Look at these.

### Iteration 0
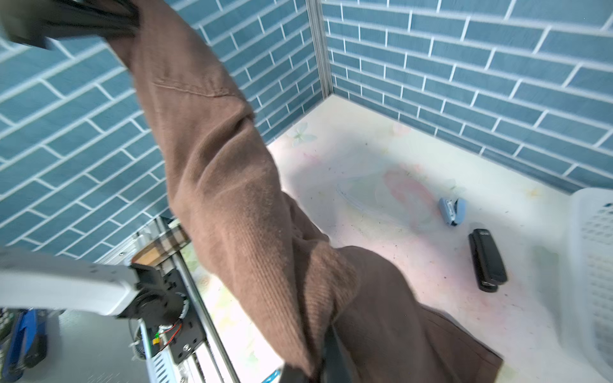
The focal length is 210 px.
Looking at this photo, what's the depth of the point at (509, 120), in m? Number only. 0.481
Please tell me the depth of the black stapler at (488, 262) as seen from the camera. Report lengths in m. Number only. 0.383
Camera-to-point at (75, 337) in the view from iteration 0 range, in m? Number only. 0.513

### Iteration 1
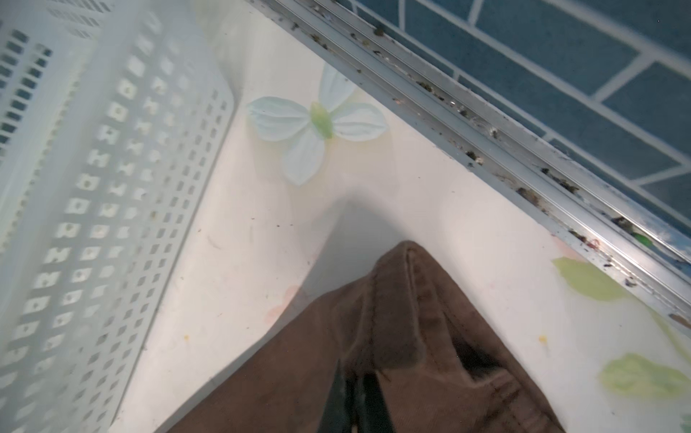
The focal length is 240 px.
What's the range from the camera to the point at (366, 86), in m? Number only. 0.192
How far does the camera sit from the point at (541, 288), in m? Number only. 0.152
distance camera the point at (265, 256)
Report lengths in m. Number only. 0.185
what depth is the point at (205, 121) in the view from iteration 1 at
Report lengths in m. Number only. 0.167
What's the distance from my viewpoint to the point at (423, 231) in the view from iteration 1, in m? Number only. 0.168
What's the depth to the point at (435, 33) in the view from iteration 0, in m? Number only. 0.495
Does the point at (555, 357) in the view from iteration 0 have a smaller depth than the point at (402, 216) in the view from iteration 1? No
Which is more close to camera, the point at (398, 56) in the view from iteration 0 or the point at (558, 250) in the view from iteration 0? point at (558, 250) in the view from iteration 0
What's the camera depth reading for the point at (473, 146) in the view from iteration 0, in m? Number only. 0.583
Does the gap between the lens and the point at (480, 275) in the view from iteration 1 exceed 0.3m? No
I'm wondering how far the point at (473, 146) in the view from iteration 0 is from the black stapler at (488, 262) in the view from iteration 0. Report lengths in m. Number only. 0.336
